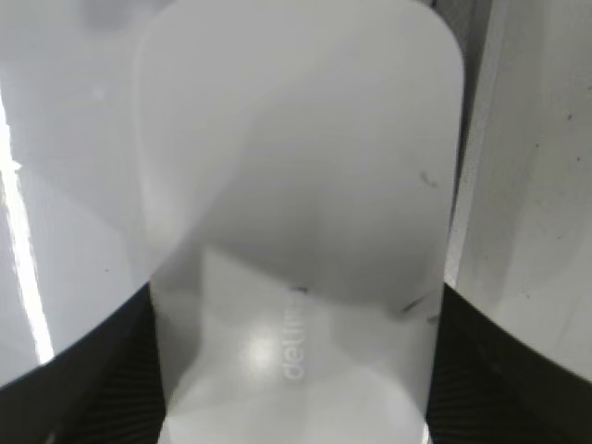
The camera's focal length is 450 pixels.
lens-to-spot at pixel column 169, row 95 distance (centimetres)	8.5
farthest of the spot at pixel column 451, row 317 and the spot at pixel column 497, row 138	spot at pixel column 497, row 138
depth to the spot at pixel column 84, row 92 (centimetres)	12.1
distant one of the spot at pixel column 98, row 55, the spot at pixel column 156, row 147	spot at pixel column 98, row 55
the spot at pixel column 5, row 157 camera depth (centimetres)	12.9
